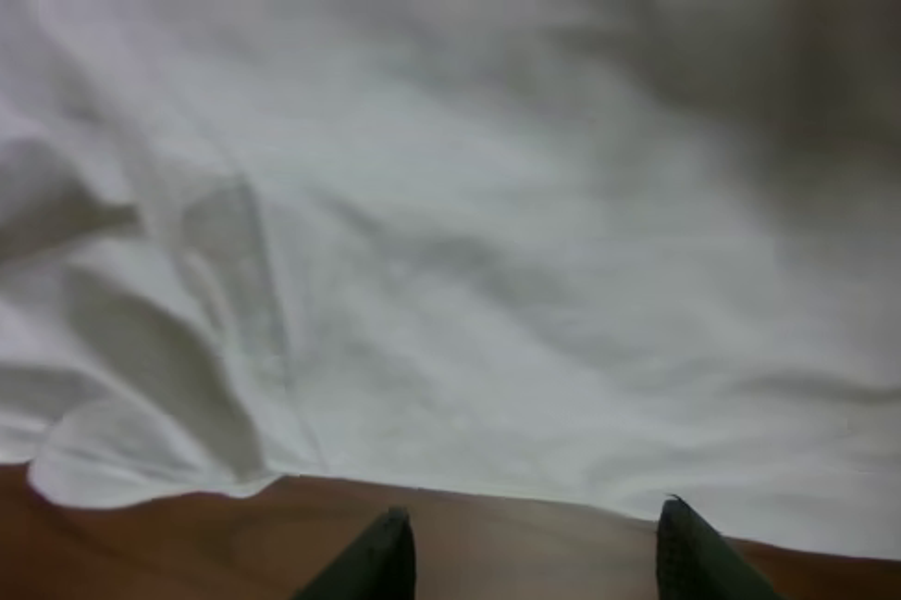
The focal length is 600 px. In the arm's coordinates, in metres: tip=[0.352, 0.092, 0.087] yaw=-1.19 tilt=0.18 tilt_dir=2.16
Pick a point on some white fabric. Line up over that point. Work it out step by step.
White fabric: pixel (604, 252)
Going straight down, the gripper lands at: (591, 300)
Offset right in the picture ≈ 0.003 m
Offset up in the picture ≈ 0.016 m
Picture right, in the arm's axes = (cos(yaw), sin(yaw)) = (cos(-1.19), sin(-1.19)) = (0.372, -0.928)
Picture up, in the arm's axes = (-sin(yaw), cos(yaw)) = (0.928, 0.372)
Move = offset right × picture right + offset up × picture up = 0.003 × (0.372, -0.928) + 0.016 × (0.928, 0.372) = (0.016, 0.003) m
Target = tip + move = (0.352, 0.092) + (0.016, 0.003) = (0.368, 0.095) m
Distance to move = √(0.016² + 0.003²) = 0.016 m
Lined up before moving (within 0.02 m)? 0.016 < 0.02, so yes
